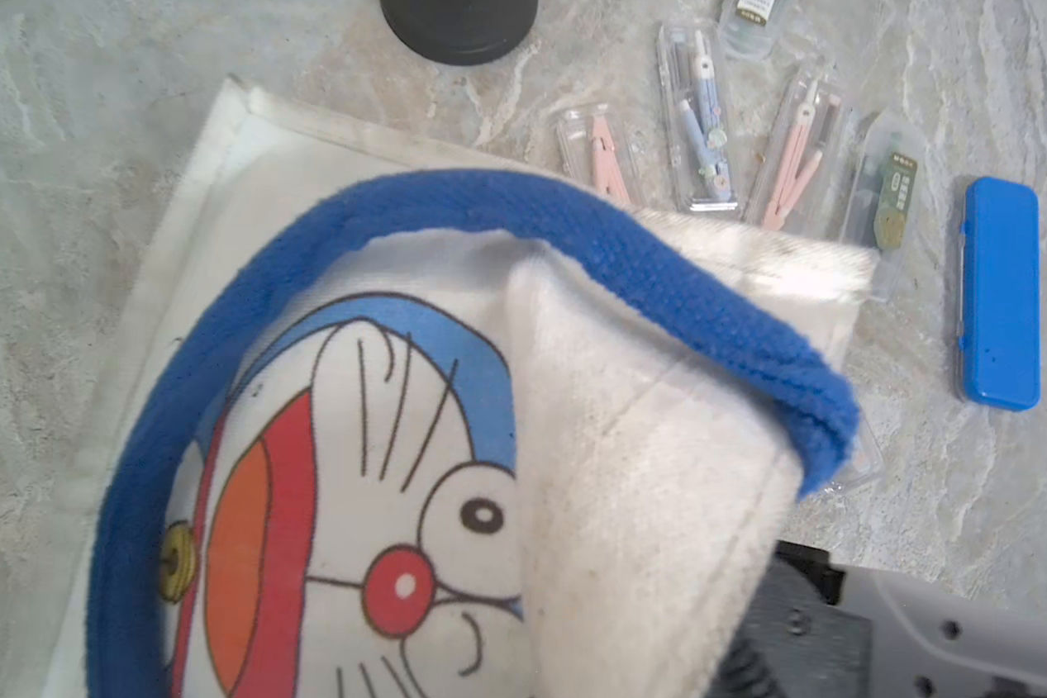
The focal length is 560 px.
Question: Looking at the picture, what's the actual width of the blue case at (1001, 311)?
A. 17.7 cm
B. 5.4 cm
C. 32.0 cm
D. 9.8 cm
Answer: B

